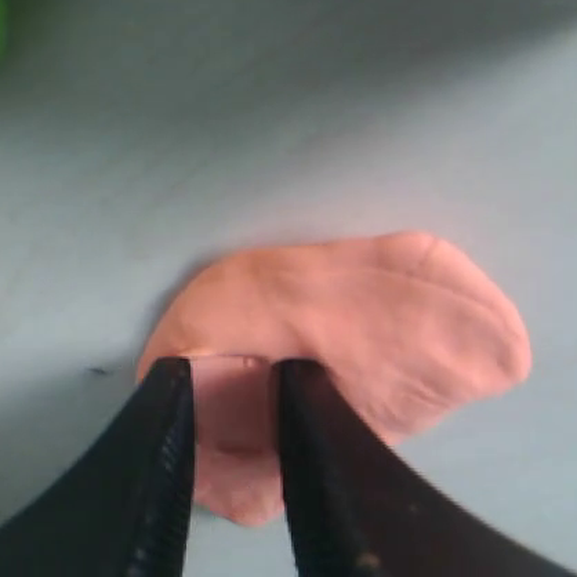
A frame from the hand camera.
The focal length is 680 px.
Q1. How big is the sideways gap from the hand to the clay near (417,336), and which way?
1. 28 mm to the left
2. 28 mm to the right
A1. 2

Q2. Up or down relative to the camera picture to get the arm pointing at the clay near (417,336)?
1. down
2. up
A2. 2

